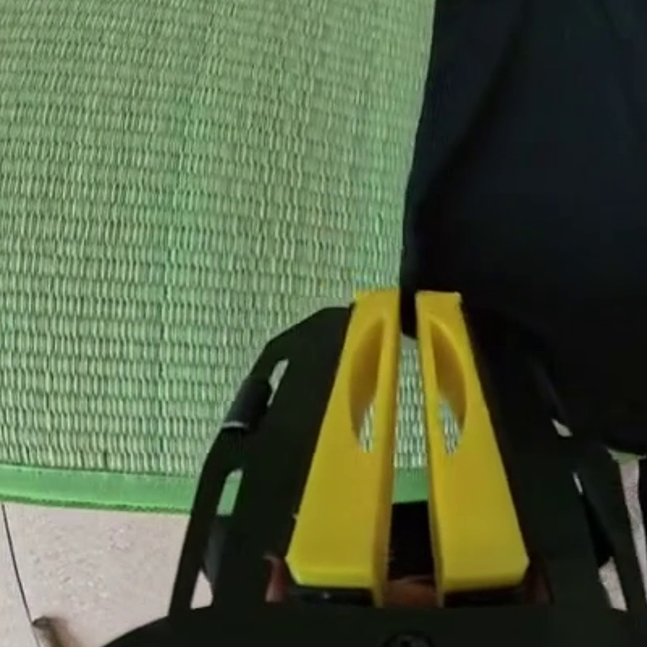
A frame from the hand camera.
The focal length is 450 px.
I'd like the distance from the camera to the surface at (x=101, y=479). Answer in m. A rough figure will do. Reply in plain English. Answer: The camera is separated from the surface at (x=101, y=479) by 0.17 meters.
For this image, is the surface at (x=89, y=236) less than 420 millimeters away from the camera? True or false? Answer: True
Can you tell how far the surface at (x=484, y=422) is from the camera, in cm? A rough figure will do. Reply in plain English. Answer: Relative to the camera, the surface at (x=484, y=422) sits at a depth of 8 centimeters.
